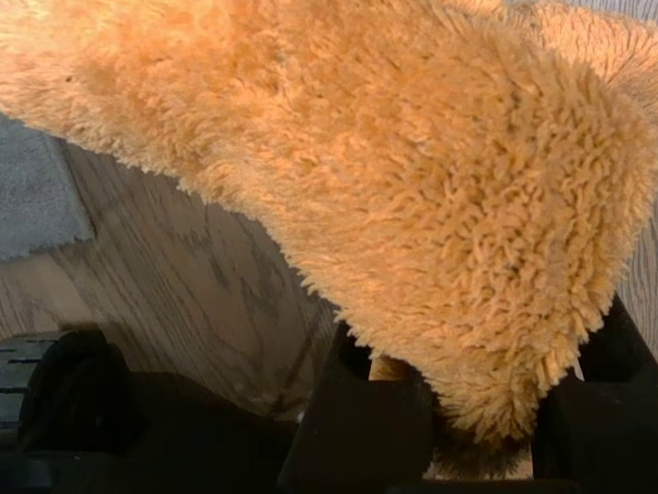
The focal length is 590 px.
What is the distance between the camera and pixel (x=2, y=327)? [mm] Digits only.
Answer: 581
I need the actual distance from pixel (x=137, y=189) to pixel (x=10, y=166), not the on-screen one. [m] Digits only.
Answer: 0.089
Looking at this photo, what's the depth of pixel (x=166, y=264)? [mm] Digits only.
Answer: 529
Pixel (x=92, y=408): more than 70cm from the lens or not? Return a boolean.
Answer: False
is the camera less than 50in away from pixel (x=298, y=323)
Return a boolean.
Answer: True
